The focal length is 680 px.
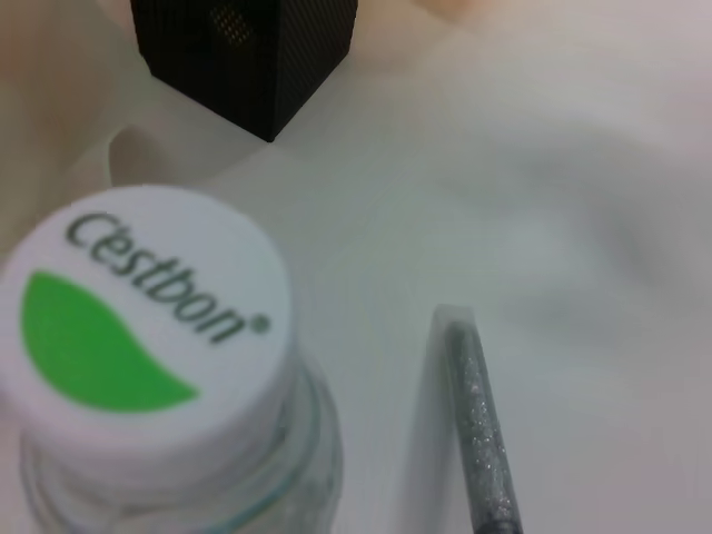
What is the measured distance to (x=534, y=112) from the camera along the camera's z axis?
0.334 meters

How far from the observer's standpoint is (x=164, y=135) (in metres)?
0.298

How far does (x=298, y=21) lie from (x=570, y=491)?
200mm

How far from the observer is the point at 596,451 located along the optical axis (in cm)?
25.4

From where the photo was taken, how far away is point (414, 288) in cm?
27.7

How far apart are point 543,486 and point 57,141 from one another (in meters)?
0.232

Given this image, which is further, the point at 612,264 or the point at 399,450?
the point at 612,264

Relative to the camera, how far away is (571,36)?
36.4 cm

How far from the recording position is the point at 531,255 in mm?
292

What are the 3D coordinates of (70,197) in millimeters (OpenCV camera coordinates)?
(-110, -29, 269)

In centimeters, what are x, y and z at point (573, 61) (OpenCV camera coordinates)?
(11.7, -10.8, 35.5)

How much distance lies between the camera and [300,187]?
294mm

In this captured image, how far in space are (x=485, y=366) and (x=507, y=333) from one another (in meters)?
0.018

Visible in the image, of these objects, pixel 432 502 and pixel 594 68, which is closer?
pixel 432 502

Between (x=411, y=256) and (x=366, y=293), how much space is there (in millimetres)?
27

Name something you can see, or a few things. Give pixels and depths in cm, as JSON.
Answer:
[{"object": "pen holder", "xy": [246, 51], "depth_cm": 26.5}]

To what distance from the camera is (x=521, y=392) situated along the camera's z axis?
261 millimetres

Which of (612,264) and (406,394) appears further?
(612,264)
